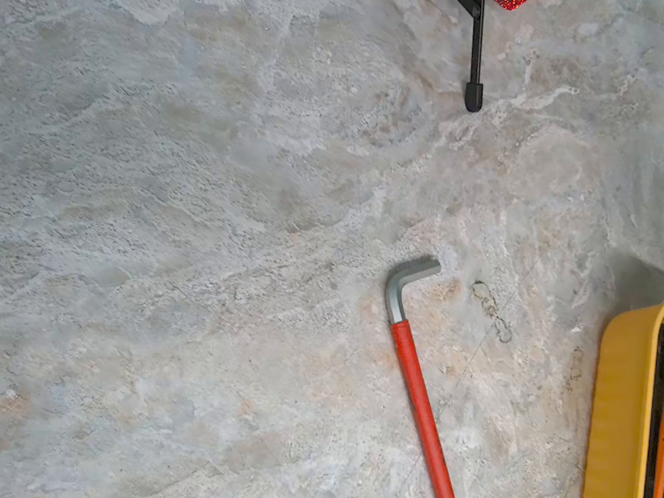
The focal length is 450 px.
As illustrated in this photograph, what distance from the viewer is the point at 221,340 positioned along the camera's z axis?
0.30 meters

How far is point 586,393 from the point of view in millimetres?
377

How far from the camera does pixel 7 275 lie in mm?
278

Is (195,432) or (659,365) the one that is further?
(659,365)

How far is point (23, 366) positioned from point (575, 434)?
1.324ft

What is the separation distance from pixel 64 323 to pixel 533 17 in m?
0.45

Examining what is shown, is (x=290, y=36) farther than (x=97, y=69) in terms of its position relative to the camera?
Yes

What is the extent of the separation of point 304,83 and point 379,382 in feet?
0.69

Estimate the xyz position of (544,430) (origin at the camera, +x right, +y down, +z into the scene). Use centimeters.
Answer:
(18.3, 14.7, 35.7)

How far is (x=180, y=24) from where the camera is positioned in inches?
13.05

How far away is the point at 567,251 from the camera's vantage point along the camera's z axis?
400 mm

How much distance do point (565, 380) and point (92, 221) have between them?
37.5 cm

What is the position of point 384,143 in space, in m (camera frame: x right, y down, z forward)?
(0.043, -0.076, 0.361)

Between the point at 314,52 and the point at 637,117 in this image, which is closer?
the point at 314,52

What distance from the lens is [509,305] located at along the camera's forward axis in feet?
1.21

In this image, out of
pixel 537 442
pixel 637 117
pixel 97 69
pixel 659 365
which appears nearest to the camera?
pixel 97 69

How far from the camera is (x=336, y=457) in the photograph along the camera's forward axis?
307mm

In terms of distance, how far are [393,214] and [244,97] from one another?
0.422 ft

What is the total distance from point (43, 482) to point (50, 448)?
1.7cm

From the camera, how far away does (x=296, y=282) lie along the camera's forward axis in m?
0.32

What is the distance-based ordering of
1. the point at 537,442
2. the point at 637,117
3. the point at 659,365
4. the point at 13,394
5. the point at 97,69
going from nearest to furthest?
the point at 13,394 < the point at 97,69 < the point at 537,442 < the point at 659,365 < the point at 637,117

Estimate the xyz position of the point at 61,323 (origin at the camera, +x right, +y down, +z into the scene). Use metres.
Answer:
(-0.147, 0.041, 0.280)

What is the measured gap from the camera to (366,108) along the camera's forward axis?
0.36 metres
